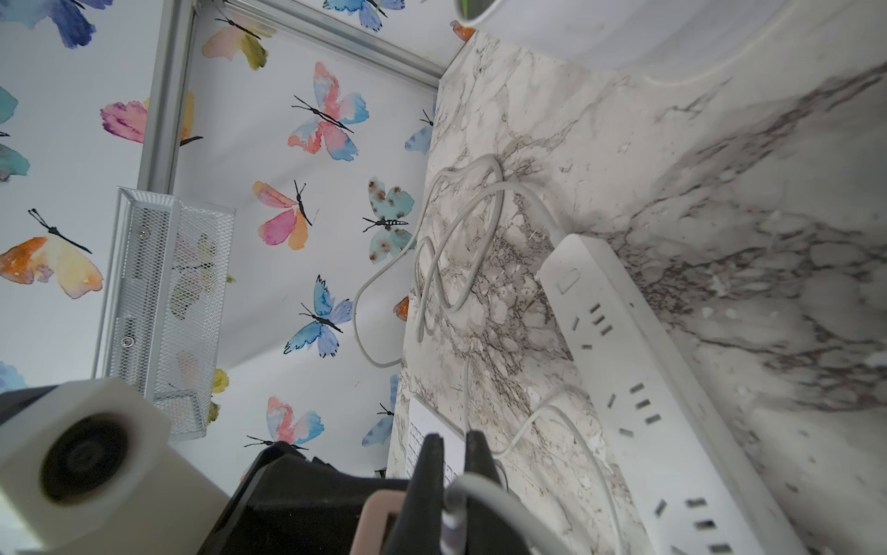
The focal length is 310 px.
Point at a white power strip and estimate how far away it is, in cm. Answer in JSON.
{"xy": [707, 505], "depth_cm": 11.3}
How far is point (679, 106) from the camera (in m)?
0.17
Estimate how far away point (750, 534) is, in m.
0.10
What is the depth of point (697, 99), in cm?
15.8
